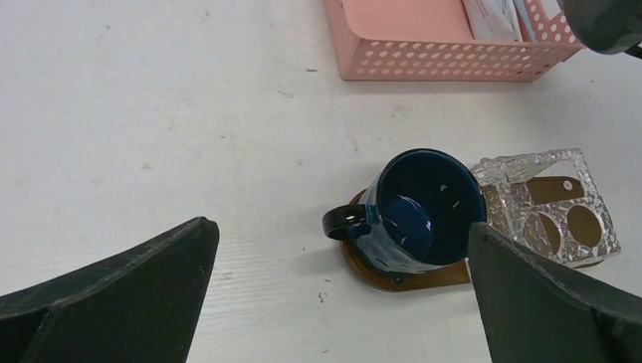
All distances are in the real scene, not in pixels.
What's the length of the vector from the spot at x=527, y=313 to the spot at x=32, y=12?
Straight line: 49.4 centimetres.
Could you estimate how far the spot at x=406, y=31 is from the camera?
It's about 51.7 centimetres away.
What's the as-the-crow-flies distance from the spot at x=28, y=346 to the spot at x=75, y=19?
approx 44.6 centimetres
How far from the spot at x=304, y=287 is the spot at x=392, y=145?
My estimate is 17.6 centimetres.
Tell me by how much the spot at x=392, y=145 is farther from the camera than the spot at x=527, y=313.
Approximately 36.1 centimetres.
